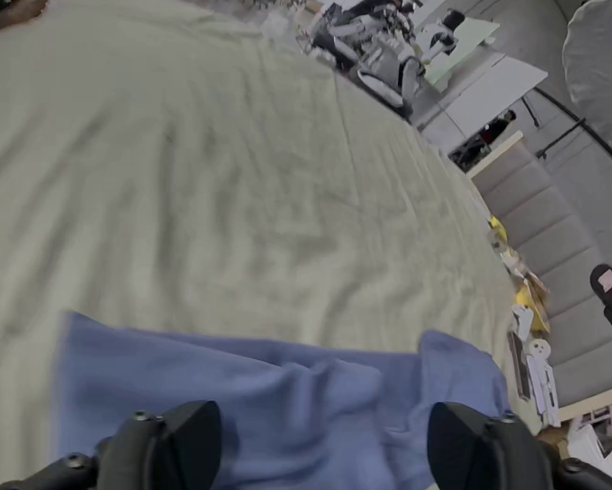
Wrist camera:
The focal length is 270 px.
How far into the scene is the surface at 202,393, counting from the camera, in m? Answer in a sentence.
Seen from the camera, the surface at 202,393 lies at a depth of 0.128 metres.
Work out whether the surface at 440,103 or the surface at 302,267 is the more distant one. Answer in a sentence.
Looking at the surface at 440,103 and the surface at 302,267, the one further back is the surface at 440,103.
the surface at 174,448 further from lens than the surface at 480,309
No
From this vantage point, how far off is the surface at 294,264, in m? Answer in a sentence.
The distance between the camera and the surface at 294,264 comes out to 0.242 metres.
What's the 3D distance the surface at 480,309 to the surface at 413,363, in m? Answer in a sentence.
The real-world distance between the surface at 480,309 and the surface at 413,363 is approximately 0.300 metres.
